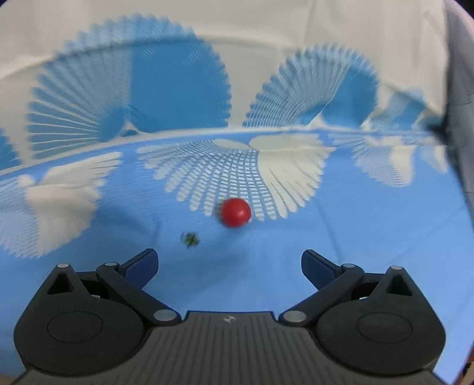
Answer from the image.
Q: Would the small red round fruit seen at (236, 212) be too wide to fit between fingers spread 0.05 m apart? Write 1 for yes and 0 for no.
A: 0
Q: what's the camera-frame offset from the tiny green scrap seen at (190, 238) to the small red round fruit seen at (236, 212) (left/right, up/down, forward/back)? [metres] Count left and up and forward as positive.
A: [-0.049, +0.027, +0.005]
